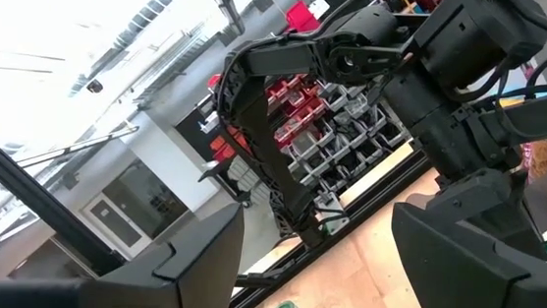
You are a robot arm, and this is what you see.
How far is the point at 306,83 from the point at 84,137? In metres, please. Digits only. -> 4.096
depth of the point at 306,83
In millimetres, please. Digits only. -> 2191
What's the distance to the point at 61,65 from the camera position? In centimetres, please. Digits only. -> 372.5
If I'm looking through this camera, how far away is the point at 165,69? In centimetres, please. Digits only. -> 464.2
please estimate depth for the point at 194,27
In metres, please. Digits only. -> 4.420
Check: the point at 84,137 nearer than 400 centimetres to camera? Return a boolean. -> False
